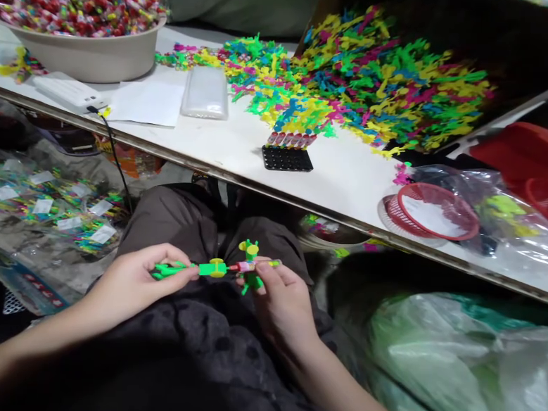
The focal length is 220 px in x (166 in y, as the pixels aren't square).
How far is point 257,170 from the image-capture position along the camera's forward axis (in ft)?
1.42

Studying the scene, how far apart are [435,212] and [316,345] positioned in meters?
0.41

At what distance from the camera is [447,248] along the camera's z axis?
49.1 centimetres

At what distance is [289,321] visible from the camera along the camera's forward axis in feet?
0.74

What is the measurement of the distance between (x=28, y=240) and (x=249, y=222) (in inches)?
35.99

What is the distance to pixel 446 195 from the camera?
1.655 ft

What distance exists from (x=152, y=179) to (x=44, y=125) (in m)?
0.49

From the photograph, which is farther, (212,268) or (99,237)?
(99,237)

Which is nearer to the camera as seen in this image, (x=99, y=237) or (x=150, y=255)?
(x=150, y=255)

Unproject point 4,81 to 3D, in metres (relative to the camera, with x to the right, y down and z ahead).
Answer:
(-0.559, -0.353, 0.338)

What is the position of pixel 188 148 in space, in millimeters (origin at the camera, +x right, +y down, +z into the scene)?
(-164, -149, 404)

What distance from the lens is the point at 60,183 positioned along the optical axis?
637mm

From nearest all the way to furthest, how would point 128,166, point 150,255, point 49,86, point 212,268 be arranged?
point 150,255
point 212,268
point 49,86
point 128,166

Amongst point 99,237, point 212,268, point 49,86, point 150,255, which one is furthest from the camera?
point 99,237

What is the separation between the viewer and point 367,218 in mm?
463

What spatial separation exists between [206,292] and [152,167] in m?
0.82

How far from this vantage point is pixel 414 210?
1.613ft

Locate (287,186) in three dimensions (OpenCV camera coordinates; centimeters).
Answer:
(2.0, -4.6, 43.5)

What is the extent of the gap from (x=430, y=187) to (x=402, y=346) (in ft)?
1.35

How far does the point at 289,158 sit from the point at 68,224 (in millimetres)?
744

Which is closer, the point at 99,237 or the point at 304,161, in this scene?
the point at 304,161

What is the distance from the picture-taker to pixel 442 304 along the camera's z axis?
599 millimetres

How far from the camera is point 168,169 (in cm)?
97.8
